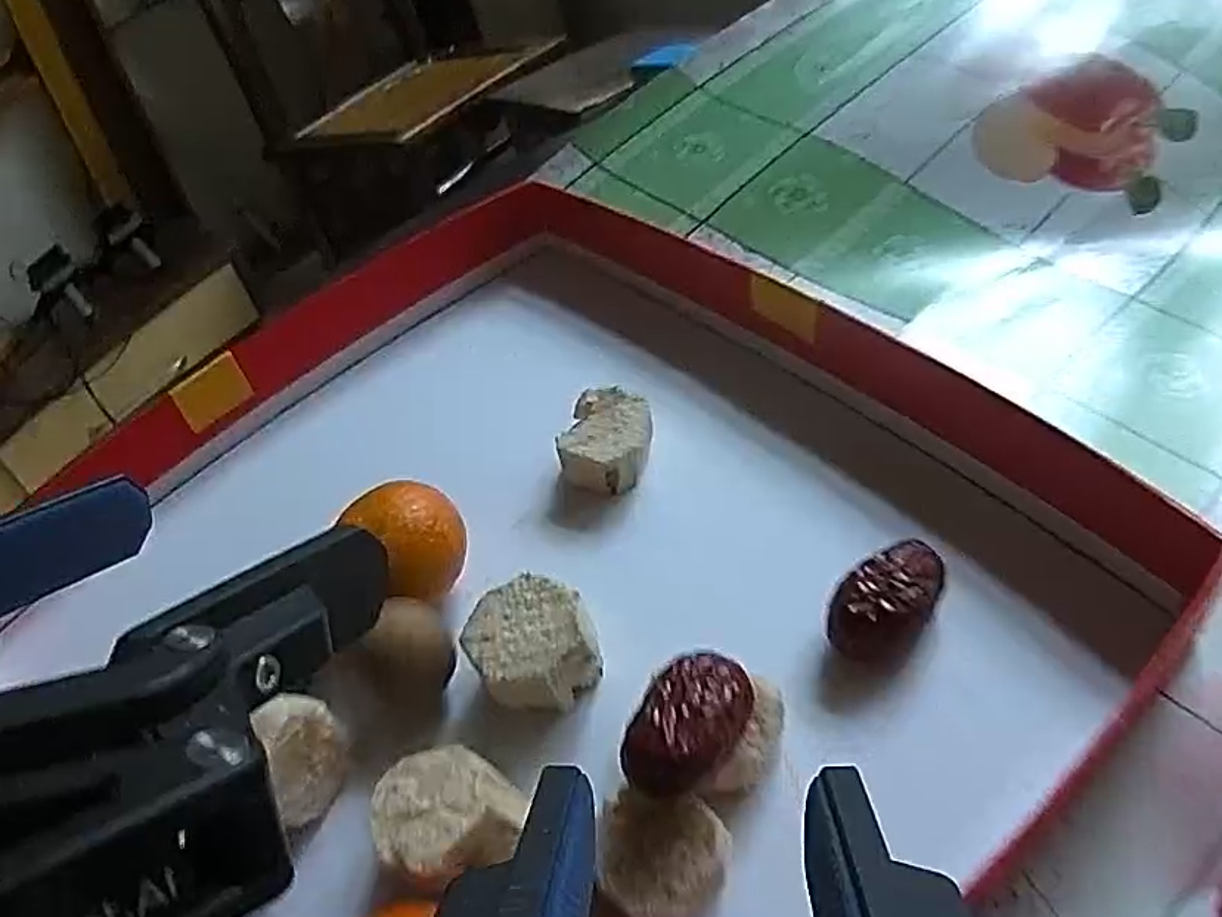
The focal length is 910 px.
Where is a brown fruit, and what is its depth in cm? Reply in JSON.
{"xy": [884, 601], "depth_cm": 18.1}
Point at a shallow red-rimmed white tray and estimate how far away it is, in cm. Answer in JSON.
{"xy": [810, 442], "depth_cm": 23.4}
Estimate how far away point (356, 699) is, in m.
0.201
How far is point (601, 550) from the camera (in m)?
0.221
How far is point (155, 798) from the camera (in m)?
0.079
